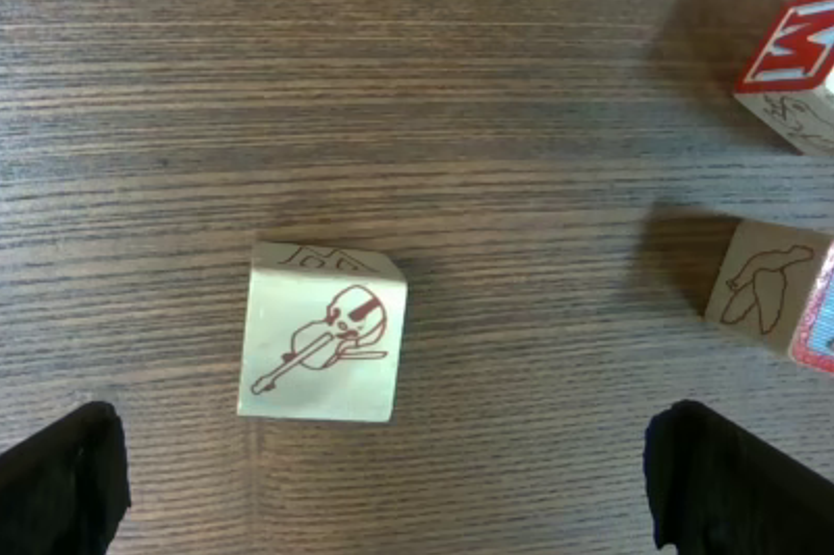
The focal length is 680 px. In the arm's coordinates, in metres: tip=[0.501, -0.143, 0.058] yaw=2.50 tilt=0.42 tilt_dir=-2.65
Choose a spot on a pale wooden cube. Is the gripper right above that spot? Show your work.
Pale wooden cube: at (816, 298)
Going straight down, the gripper lands at: (361, 362)
Offset right in the image: about 0.101 m
Offset up in the image: about 0.009 m
Image right, in the arm's axes = (cos(yaw), sin(yaw)) = (cos(2.50), sin(2.50)) = (-0.801, 0.598)
Image up, in the arm's axes = (-sin(yaw), cos(yaw)) = (-0.598, -0.801)
Move = offset right * image right + offset up * image up = 0.101 * (-0.801, 0.598) + 0.009 * (-0.598, -0.801) = (-0.086, 0.053) m
New position = tip + move = (0.501, -0.143) + (-0.086, 0.053) = (0.415, -0.090) m
Length of the move = sqrt((-0.086)^2 + 0.053^2) = 0.101 m
Lined up (within 0.02 m)? 0.101 >= 0.02, so no
